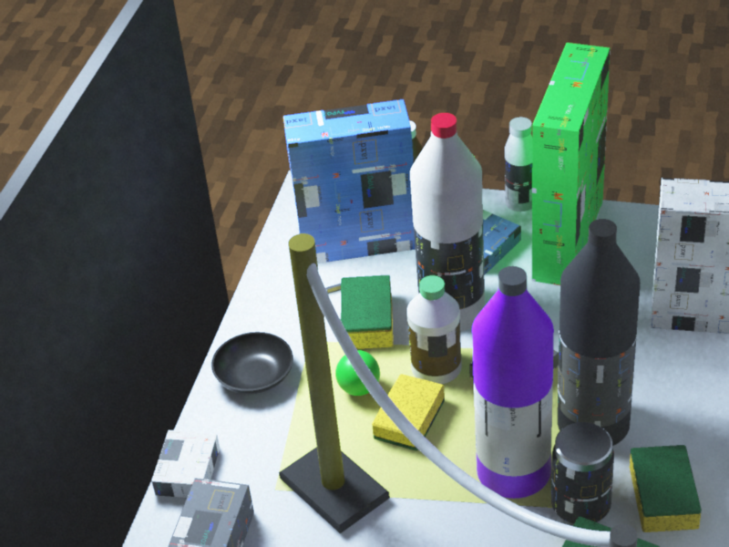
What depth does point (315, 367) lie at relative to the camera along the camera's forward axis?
1571mm

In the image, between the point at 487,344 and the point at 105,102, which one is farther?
the point at 105,102

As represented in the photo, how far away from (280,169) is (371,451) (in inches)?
67.79

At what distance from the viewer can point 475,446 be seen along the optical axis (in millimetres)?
1762

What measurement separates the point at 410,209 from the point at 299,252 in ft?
1.795

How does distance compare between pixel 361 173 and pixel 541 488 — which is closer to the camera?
pixel 541 488

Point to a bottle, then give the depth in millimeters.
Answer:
(598, 335), 1617 millimeters

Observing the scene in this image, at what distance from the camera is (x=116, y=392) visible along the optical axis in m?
1.995

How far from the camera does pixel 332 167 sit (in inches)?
75.74

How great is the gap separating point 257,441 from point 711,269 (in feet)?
1.970

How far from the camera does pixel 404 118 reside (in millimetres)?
1911

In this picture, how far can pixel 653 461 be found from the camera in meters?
1.681

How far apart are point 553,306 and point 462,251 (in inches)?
7.33

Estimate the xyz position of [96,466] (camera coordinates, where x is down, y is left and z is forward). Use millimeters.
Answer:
(259, 360, 1954)

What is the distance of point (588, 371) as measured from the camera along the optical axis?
165.9 centimetres

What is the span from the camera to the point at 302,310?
1517mm

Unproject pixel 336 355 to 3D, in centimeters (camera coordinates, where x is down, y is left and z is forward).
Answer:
(10.6, 3.6, 189.5)

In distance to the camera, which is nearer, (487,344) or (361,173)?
(487,344)
